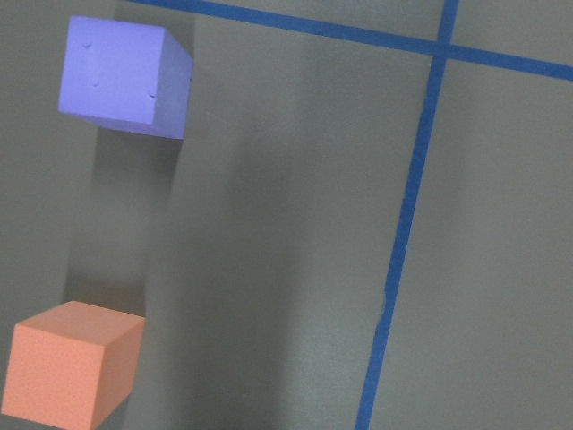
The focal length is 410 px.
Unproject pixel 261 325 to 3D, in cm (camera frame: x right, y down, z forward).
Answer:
(-1.9, 8.5, 31.5)

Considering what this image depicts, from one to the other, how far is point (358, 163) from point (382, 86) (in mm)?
59

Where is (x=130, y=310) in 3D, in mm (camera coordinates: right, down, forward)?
(-121, 75, 319)

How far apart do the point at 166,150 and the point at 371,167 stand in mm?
155

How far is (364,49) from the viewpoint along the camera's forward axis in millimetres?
303

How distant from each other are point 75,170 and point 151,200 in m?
0.06

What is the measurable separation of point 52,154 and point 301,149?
0.19 m

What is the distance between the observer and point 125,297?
31.9 cm

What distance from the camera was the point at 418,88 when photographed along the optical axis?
302 millimetres

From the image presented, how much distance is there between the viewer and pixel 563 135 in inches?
11.73

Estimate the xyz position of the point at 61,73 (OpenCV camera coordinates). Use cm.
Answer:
(-17.3, -10.8, 31.5)

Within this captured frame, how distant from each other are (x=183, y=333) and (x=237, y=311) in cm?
4.5

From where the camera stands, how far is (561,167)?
29.9 cm

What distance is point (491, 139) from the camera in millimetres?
301

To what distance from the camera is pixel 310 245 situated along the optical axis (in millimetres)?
310

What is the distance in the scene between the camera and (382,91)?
30.3cm

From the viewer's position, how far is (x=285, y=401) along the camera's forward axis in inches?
12.44

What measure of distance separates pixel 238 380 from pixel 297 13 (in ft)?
0.92
